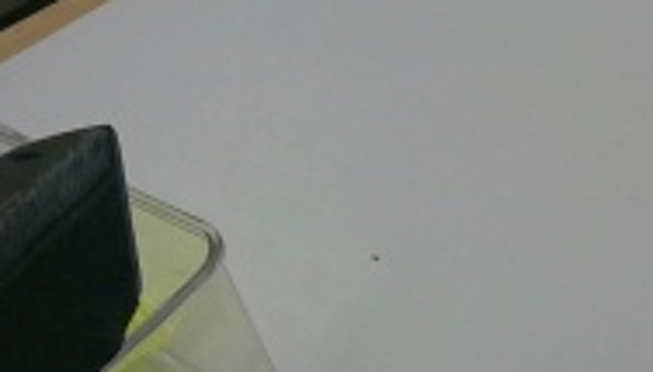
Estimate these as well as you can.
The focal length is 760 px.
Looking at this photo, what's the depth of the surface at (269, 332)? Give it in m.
0.231 metres
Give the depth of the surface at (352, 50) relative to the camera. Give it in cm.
35.8 centimetres
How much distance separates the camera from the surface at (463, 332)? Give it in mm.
210 millimetres
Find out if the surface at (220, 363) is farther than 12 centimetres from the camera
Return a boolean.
true
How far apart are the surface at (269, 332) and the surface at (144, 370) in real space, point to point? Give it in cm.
9.7 centimetres
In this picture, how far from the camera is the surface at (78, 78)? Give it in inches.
16.1 inches
